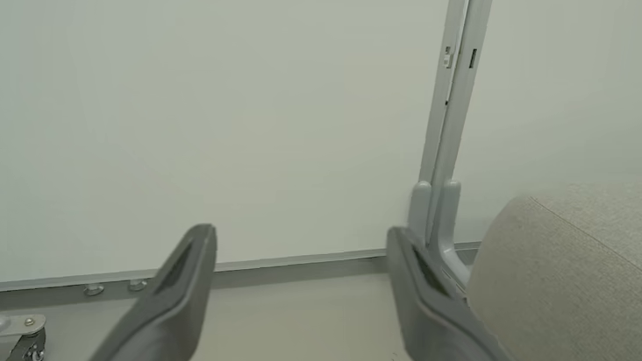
I'd like the distance from the camera to the spot at pixel column 298, row 182. [centimeters]

83.2

For this image, determine the depth of the spot at pixel column 374, row 196. [centimeters]

89.2

How far does the spot at pixel column 462, row 196 lie from the point of view of this shot? [centimeters]

94.9

From the spot at pixel column 120, row 46, how far is the spot at pixel column 315, row 329? [centimeters]

59.3

